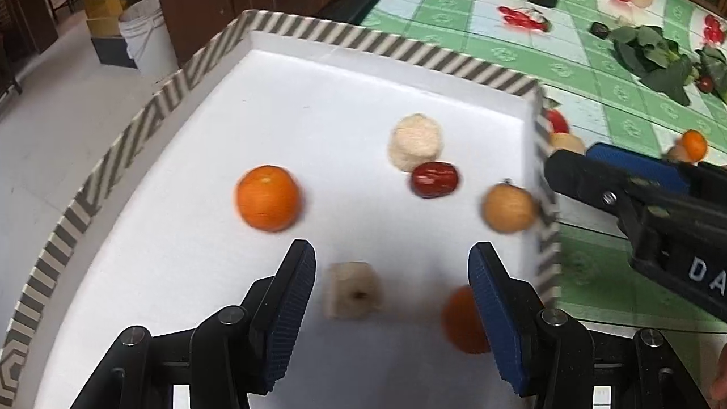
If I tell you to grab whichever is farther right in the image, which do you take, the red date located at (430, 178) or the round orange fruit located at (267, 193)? The red date.
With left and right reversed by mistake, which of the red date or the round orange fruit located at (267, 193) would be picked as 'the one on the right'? The round orange fruit.
